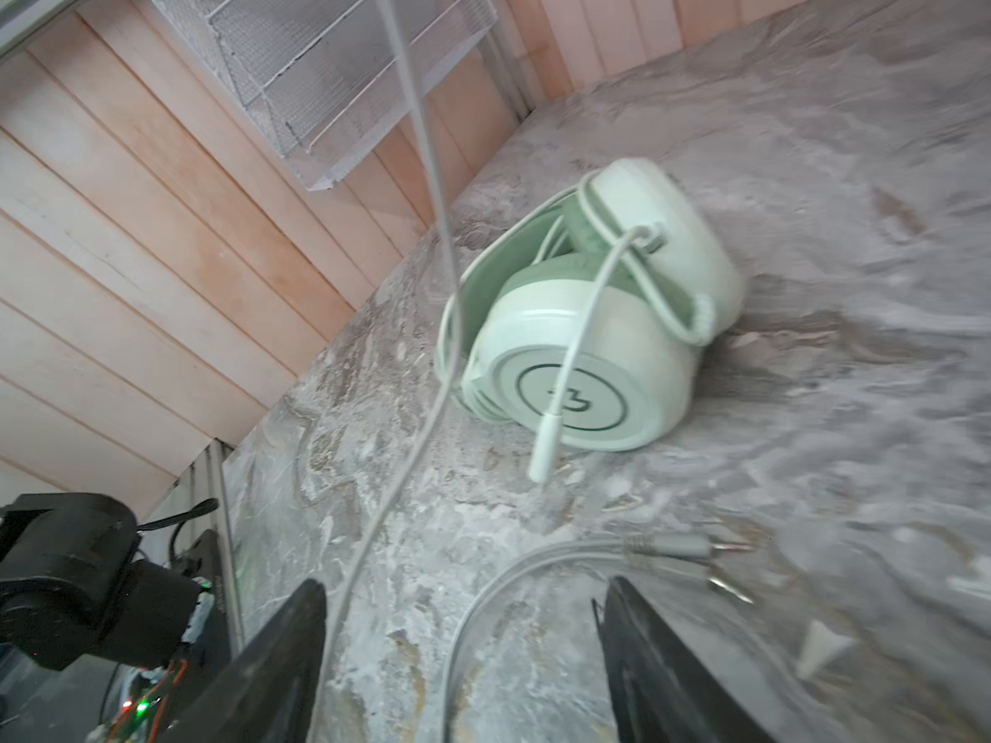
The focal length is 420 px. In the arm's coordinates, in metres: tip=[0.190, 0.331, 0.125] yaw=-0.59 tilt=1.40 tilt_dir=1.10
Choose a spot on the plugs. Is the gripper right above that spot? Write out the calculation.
Plugs: at (686, 547)
Where the gripper would land: (633, 718)
Offset right in the image ≈ 0.040 m
Offset up in the image ≈ 0.048 m
Image right, in the arm's axes = (cos(yaw), sin(yaw)) = (cos(-0.59), sin(-0.59)) = (0.831, -0.556)
Image up, in the arm's axes = (-sin(yaw), cos(yaw)) = (0.556, 0.831)
Move = offset right × image right + offset up × image up = 0.040 × (0.831, -0.556) + 0.048 × (0.556, 0.831) = (0.060, 0.018) m
Target = tip + move = (0.190, 0.331) + (0.060, 0.018) = (0.250, 0.349) m
Distance to move = √(0.060² + 0.018²) = 0.063 m
Lined up (within 0.02 m)? 0.063 ≥ 0.02, so no
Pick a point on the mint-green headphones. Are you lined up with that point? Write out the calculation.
Mint-green headphones: at (584, 361)
Where the gripper would land: (633, 718)
Offset right in the image ≈ 0.040 m (measured in the arm's xy plane; from this camera angle, the point appears left of the landing spot)
Offset up in the image ≈ 0.087 m
Image right, in the arm's axes = (cos(yaw), sin(yaw)) = (cos(-0.59), sin(-0.59)) = (0.831, -0.556)
Image up, in the arm's axes = (-sin(yaw), cos(yaw)) = (0.556, 0.831)
Move = offset right × image right + offset up × image up = 0.040 × (0.831, -0.556) + 0.087 × (0.556, 0.831) = (0.082, 0.050) m
Target = tip + move = (0.190, 0.331) + (0.082, 0.050) = (0.272, 0.381) m
Distance to move = √(0.082² + 0.050²) = 0.096 m
Lined up (within 0.02 m)? 0.096 ≥ 0.02, so no
